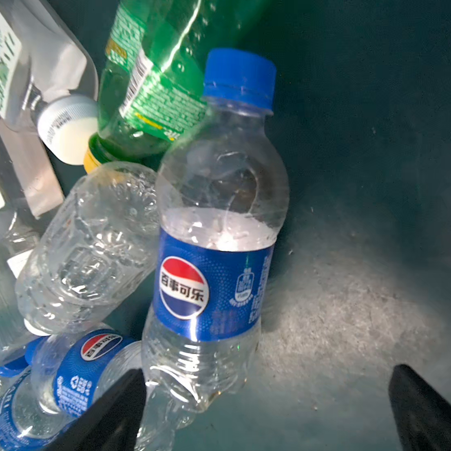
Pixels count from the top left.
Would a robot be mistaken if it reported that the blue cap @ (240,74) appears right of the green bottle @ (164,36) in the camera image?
No
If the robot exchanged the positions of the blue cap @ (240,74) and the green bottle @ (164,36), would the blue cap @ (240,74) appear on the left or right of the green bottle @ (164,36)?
Left
